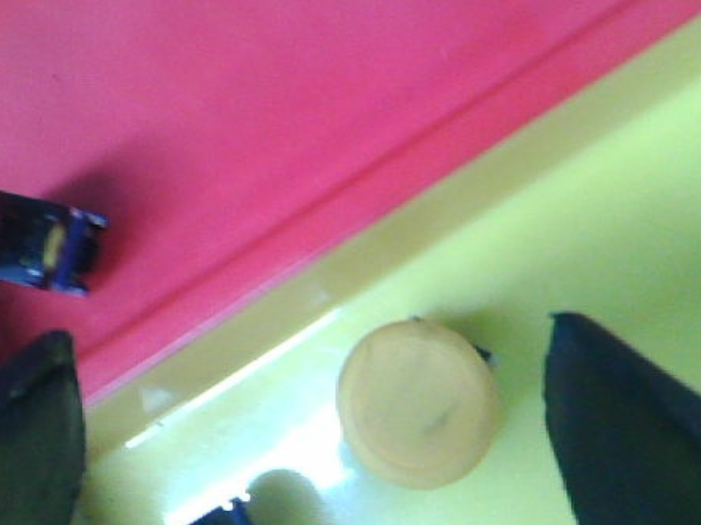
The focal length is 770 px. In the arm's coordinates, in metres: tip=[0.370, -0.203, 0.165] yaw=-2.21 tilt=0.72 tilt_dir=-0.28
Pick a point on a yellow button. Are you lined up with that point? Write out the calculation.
Yellow button: at (416, 389)
Going straight down, the gripper lands at: (407, 391)
Error right in the picture ≈ 0.001 m
Error up in the picture ≈ 0.000 m
Picture right, in the arm's axes = (cos(yaw), sin(yaw)) = (cos(-2.21), sin(-2.21)) = (-0.597, -0.803)
Picture up, in the arm's axes = (-sin(yaw), cos(yaw)) = (0.803, -0.597)
Move = error right × picture right + error up × picture up = 0.001 × (-0.597, -0.803) + 0.000 × (0.803, -0.597) = (-0.001, -0.001) m
Target = tip + move = (0.370, -0.203) + (-0.001, -0.001) = (0.369, -0.204) m
Length of the move = √((-0.001)² + (-0.001)²) = 0.001 m
Lined up (within 0.02 m)? 0.001 < 0.02, so yes
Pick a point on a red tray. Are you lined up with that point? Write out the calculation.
Red tray: at (223, 30)
Going straight down, the gripper lands at: (407, 391)
Error right in the picture ≈ -0.075 m
Error up in the picture ≈ 0.138 m
Picture right, in the arm's axes = (cos(yaw), sin(yaw)) = (cos(-2.21), sin(-2.21)) = (-0.597, -0.803)
Picture up, in the arm's axes = (-sin(yaw), cos(yaw)) = (0.803, -0.597)
Move = error right × picture right + error up × picture up = -0.075 × (-0.597, -0.803) + 0.138 × (0.803, -0.597) = (0.156, -0.022) m
Target = tip + move = (0.370, -0.203) + (0.156, -0.022) = (0.526, -0.225) m
Length of the move = √(0.156² + (-0.022)²) = 0.158 m
Lined up (within 0.02 m)? 0.158 ≥ 0.02, so no
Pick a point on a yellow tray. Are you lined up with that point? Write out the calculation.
Yellow tray: at (652, 207)
Going straight down, the gripper lands at: (407, 391)
Error right in the picture ≈ 0.069 m
Error up in the picture ≈ 0.055 m
Picture right, in the arm's axes = (cos(yaw), sin(yaw)) = (cos(-2.21), sin(-2.21)) = (-0.597, -0.803)
Picture up, in the arm's axes = (-sin(yaw), cos(yaw)) = (0.803, -0.597)
Move = error right × picture right + error up × picture up = 0.069 × (-0.597, -0.803) + 0.055 × (0.803, -0.597) = (0.003, -0.088) m
Target = tip + move = (0.370, -0.203) + (0.003, -0.088) = (0.373, -0.291) m
Length of the move = √(0.003² + (-0.088)²) = 0.088 m
Lined up (within 0.02 m)? 0.088 ≥ 0.02, so no
